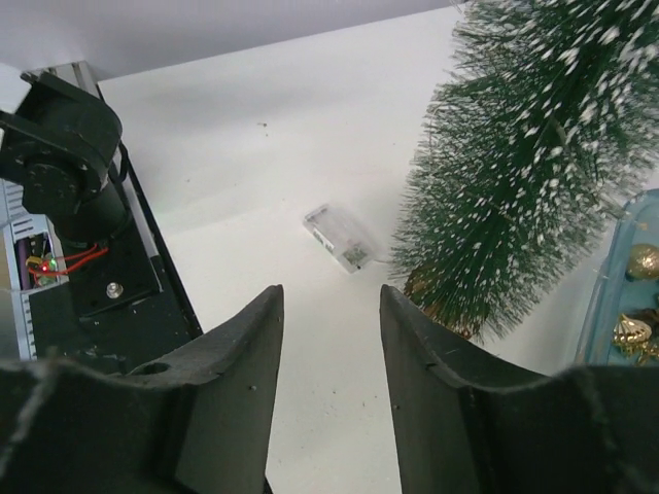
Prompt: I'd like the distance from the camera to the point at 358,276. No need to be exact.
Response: 16 inches.

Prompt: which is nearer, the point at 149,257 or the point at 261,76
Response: The point at 149,257.

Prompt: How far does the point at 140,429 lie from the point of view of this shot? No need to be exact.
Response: 2 inches.

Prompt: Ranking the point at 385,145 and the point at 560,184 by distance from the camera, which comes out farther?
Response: The point at 385,145.

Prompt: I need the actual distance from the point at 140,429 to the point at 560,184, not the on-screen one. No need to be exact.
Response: 7 inches.

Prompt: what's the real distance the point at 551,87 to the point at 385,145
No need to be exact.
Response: 15 inches.

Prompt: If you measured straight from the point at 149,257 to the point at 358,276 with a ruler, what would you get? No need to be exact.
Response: 8 inches.

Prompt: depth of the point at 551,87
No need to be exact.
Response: 6 inches.

